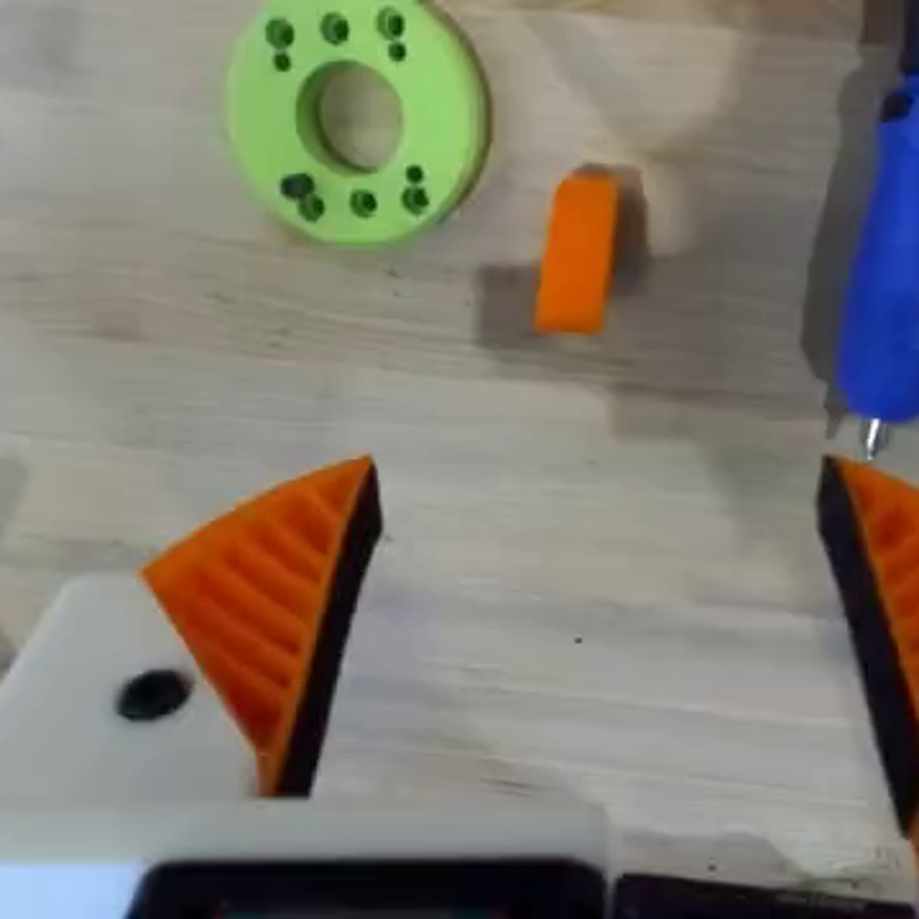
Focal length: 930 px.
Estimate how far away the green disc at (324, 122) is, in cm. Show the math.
True size ≈ 8.9 cm
Edges: (231, 122), (486, 122)
Apparent size = 486 - 231 = 255 px
Distance = focal length · true size / apparent size = 930 · 8.9 / 255 = 32.5 cm
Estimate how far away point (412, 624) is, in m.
0.415
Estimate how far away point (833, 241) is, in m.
0.346
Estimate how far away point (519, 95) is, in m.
0.333
